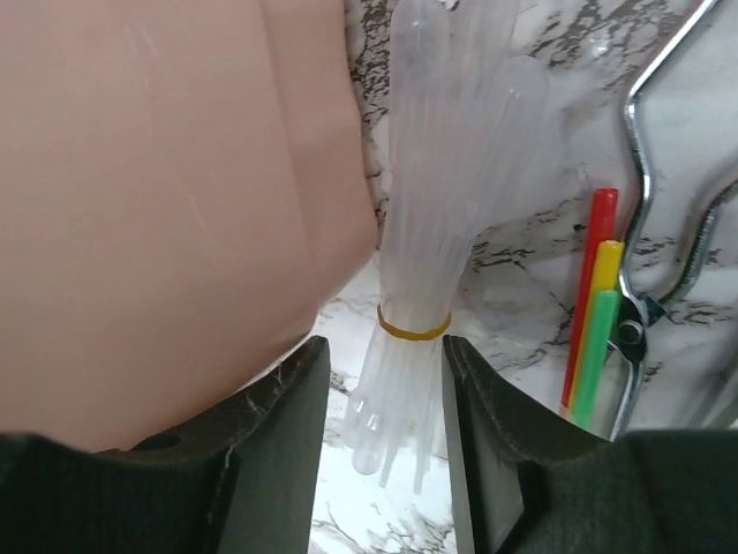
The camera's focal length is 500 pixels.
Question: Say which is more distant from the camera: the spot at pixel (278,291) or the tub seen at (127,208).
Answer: Of the spot at pixel (278,291) and the tub seen at (127,208), the more distant from the viewpoint is the spot at pixel (278,291).

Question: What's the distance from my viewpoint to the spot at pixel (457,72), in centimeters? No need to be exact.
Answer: Relative to the camera, the spot at pixel (457,72) sits at a depth of 13 cm.

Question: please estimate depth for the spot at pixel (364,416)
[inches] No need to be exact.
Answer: The distance between the lens and the spot at pixel (364,416) is 8 in.

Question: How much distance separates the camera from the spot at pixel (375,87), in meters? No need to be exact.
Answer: In this image, the depth of the spot at pixel (375,87) is roughly 0.14 m.

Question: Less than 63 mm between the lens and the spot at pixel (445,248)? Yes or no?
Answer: no

